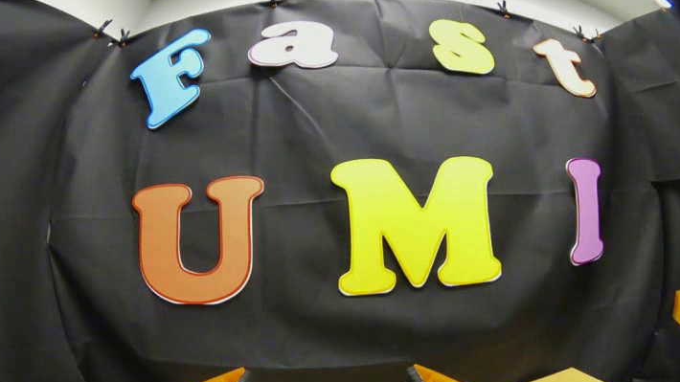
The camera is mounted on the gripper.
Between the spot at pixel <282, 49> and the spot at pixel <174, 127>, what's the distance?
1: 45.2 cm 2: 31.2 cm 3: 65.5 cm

2

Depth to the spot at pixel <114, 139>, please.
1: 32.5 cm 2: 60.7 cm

2

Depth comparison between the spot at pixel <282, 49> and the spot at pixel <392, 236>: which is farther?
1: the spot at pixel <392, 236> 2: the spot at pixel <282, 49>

2

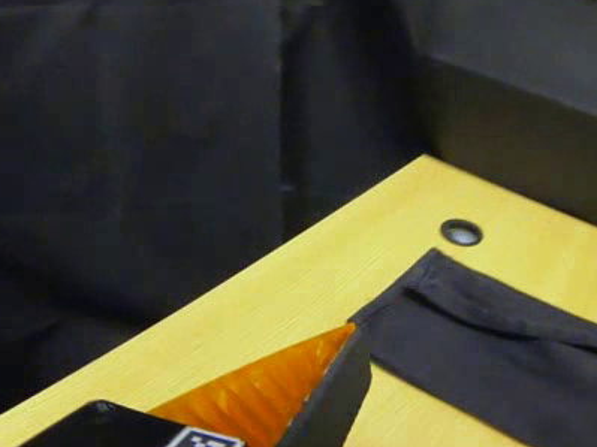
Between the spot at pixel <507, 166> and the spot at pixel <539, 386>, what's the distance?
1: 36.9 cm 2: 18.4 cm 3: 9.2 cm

1

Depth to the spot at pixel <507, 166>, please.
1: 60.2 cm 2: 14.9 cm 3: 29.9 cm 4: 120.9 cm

1

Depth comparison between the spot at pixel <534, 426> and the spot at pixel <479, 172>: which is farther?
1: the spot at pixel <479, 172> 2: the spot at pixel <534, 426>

1

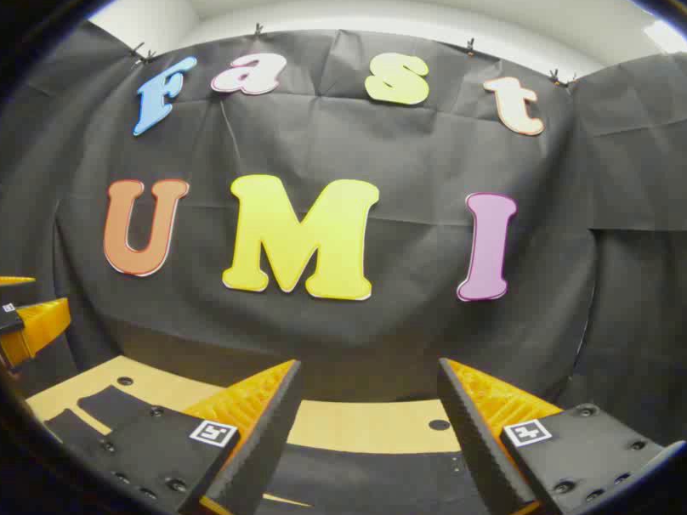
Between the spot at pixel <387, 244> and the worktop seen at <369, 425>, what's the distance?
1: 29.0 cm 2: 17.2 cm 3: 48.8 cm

3

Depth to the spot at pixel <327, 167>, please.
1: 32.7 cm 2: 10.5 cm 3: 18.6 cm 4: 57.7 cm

4

